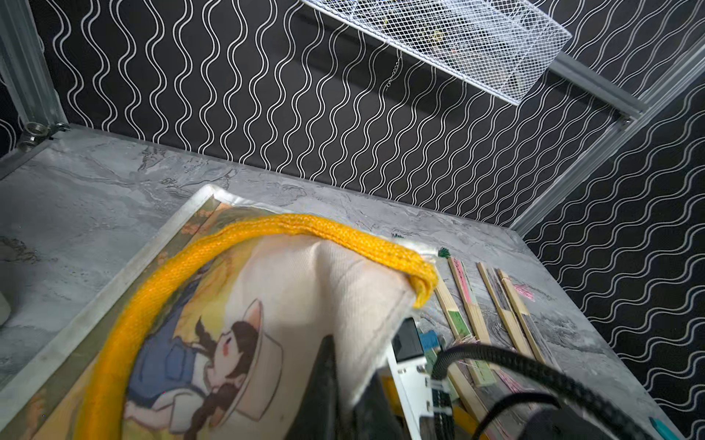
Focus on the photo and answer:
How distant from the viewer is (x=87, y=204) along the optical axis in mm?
339

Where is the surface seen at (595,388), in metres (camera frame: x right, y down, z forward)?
(0.450, 0.306, 0.447)

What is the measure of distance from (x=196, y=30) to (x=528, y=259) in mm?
898

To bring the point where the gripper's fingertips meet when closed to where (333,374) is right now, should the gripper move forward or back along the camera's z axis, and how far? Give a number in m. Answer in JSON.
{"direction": "back", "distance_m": 0.023}

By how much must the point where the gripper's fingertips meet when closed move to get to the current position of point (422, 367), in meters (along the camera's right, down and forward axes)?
(0.067, 0.084, 0.126)

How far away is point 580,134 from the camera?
0.60 metres

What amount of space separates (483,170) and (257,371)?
26.52 inches

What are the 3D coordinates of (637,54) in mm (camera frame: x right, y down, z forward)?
(587, -291, 496)

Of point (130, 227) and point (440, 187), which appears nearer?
point (130, 227)

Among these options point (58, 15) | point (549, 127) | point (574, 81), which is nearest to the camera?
point (58, 15)

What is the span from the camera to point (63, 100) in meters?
0.42

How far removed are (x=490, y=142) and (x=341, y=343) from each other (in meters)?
0.64

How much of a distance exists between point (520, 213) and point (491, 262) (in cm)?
24.4

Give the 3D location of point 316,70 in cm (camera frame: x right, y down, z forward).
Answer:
(-5.7, -23.8, 45.0)

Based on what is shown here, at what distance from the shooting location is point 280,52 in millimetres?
429

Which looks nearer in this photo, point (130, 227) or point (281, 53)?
point (130, 227)

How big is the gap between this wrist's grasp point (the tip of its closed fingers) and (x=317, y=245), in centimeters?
4.3

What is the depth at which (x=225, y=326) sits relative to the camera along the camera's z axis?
0.12m

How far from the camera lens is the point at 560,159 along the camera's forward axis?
0.64 meters

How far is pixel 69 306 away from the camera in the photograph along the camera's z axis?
0.25m

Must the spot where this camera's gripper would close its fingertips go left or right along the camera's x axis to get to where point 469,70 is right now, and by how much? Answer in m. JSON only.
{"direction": "right", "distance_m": 0.174}

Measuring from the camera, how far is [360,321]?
0.08 meters

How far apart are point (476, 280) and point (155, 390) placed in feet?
1.87

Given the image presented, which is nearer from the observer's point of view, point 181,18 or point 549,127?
point 181,18

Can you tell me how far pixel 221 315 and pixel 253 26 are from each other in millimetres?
444

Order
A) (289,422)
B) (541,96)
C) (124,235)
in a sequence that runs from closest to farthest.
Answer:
(289,422) → (124,235) → (541,96)

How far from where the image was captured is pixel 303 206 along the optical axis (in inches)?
19.71
